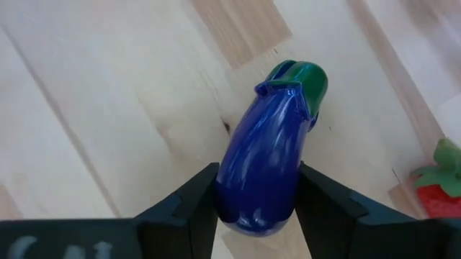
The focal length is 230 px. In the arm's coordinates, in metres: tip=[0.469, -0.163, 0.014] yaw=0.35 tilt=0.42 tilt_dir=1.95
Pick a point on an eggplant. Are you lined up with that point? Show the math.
Eggplant: pixel (266, 165)
Going straight down, the gripper lands at: (254, 172)
Offset right in the image ≈ 0.002 m
Offset up in the image ≈ 0.006 m
Image right, in the arm's axes = (cos(yaw), sin(yaw)) = (cos(0.35), sin(0.35)) = (0.939, 0.343)
Image up, in the arm's axes = (-sin(yaw), cos(yaw)) = (-0.343, 0.939)
Move = offset right * image right + offset up * image up = 0.002 * (0.939, 0.343) + 0.006 * (-0.343, 0.939) = (0.000, 0.006) m
Goal = tip + move = (0.469, -0.163) + (0.000, 0.006) = (0.469, -0.157) m
Length of the move = sqrt(0.000^2 + 0.006^2) = 0.006 m
Lined up (within 0.02 m)? 0.006 < 0.02, so yes
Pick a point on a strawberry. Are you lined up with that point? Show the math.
Strawberry: pixel (438, 188)
Going straight down, the gripper lands at: (254, 172)
Offset right in the image ≈ 0.090 m
Offset up in the image ≈ -0.008 m
Image right, in the arm's axes = (cos(yaw), sin(yaw)) = (cos(0.35), sin(0.35)) = (0.939, 0.343)
Image up, in the arm's axes = (-sin(yaw), cos(yaw)) = (-0.343, 0.939)
Move = offset right * image right + offset up * image up = 0.090 * (0.939, 0.343) + (-0.008) * (-0.343, 0.939) = (0.087, 0.023) m
Goal = tip + move = (0.469, -0.163) + (0.087, 0.023) = (0.556, -0.140) m
Length of the move = sqrt(0.087^2 + 0.023^2) = 0.090 m
Lined up (within 0.02 m)? 0.090 >= 0.02, so no
